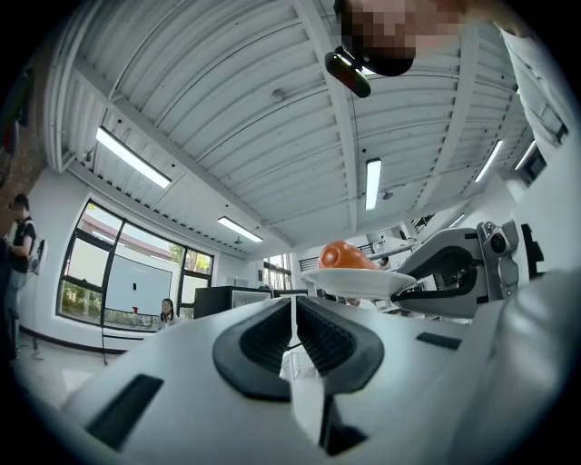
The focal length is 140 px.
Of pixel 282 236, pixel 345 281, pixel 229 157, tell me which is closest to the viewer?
pixel 345 281

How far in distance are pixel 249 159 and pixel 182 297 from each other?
356.2 centimetres

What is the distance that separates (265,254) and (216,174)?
3.150m

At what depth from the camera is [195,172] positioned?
1.538 m

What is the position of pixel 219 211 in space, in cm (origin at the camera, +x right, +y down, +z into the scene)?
(-147.1, -40.7, 258.7)

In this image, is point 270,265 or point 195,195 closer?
point 195,195

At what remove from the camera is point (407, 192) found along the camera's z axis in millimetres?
2542

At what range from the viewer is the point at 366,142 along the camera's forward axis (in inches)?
61.30

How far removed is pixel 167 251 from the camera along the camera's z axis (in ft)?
8.781

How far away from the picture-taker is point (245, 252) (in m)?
4.778

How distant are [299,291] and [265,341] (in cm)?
116.1

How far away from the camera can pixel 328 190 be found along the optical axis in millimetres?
2395

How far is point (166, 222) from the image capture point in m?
2.486

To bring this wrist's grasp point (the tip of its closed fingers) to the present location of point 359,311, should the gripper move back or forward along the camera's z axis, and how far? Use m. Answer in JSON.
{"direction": "back", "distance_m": 0.034}

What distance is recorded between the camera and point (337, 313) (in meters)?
0.076

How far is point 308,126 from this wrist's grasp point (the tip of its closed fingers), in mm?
1821

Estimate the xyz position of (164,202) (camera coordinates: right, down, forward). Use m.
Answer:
(-2.482, -0.552, 2.093)

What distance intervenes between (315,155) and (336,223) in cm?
217.4

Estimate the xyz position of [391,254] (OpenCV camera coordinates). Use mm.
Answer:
(2458, 581, 2909)

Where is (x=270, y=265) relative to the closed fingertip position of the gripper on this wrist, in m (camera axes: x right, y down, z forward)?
(-0.818, 1.309, 5.161)

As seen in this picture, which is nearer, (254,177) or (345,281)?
(345,281)

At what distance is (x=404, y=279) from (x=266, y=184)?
7.410ft

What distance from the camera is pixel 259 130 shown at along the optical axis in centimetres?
136.3

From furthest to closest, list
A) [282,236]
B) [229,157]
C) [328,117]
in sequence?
[282,236]
[229,157]
[328,117]

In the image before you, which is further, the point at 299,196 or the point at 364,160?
the point at 299,196

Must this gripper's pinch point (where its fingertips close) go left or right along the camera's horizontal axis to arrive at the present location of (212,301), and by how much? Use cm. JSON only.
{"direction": "left", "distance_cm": 44.6}

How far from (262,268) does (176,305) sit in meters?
3.157
